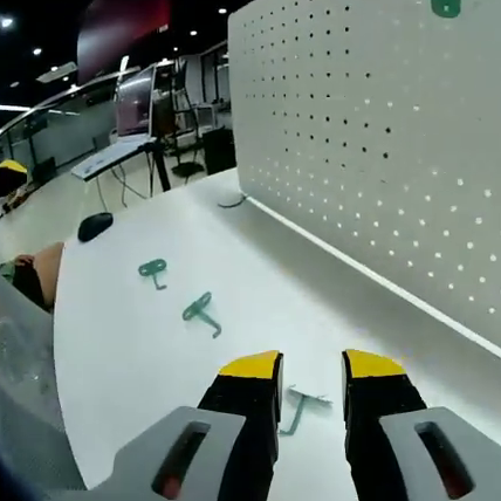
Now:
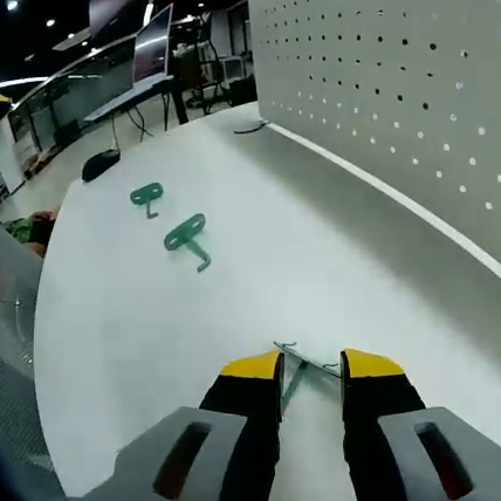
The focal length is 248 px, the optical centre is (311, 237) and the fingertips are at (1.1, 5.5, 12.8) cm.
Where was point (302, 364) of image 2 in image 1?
[302, 399]
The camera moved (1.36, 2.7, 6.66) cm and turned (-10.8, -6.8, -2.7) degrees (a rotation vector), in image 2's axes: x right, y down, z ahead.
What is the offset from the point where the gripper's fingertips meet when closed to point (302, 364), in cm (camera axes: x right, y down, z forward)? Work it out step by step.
In image 1: (302, 399)
Lens distortion: too large to triangulate
Estimated depth ~ 13.0 cm
Right of the camera ~ -0.5 cm
Down from the camera ~ 7.4 cm
Offset = (right, down, depth) - fingertips = (-0.5, 7.4, 13.0) - (1.1, 5.5, 12.8) = (-1.6, 1.9, 0.2) cm
Would closing now pinch that exact spot? no
